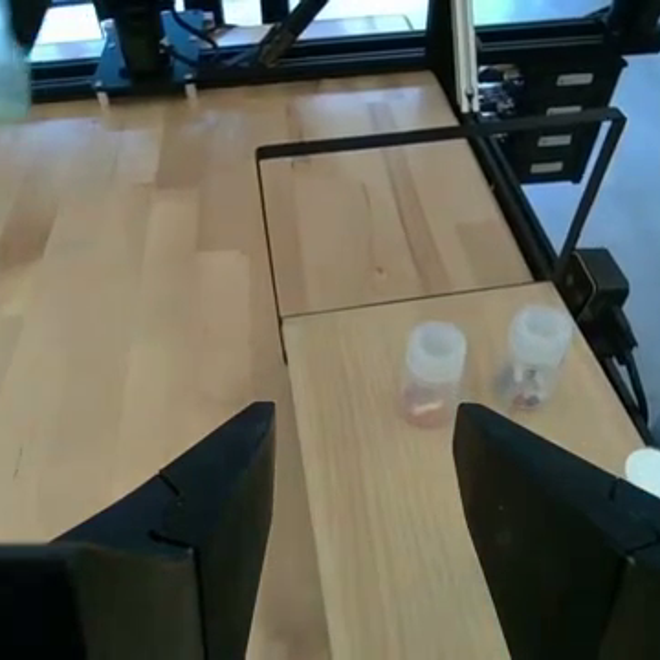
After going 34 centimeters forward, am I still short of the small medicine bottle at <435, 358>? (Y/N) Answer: N
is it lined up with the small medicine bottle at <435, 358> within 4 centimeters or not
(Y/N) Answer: N
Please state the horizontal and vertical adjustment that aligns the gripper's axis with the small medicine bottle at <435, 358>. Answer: right 5.5 centimeters and down 6.4 centimeters
